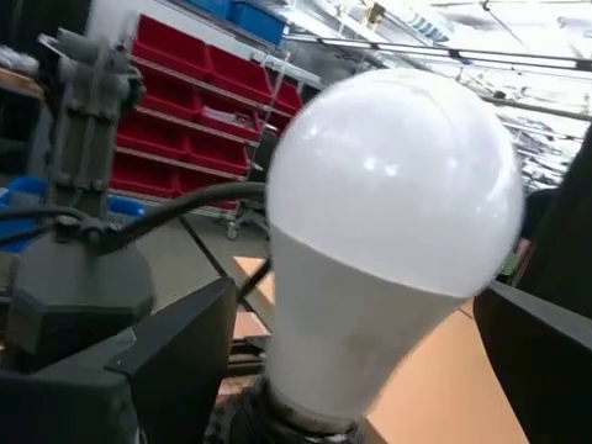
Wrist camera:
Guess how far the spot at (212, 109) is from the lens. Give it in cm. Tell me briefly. Relative to the camera, the spot at (212, 109) sits at a depth of 329.1cm.
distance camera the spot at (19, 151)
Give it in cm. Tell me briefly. The spot at (19, 151) appears at a camera distance of 268.9cm.
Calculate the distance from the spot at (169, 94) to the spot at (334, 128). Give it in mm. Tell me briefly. Going straight from the spot at (169, 94) to the spot at (334, 128) covers 3294mm.
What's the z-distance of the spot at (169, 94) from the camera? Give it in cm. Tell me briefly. The spot at (169, 94) appears at a camera distance of 308.2cm.
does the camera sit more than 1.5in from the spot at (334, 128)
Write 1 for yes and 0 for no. 1
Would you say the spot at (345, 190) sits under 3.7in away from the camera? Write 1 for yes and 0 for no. 1
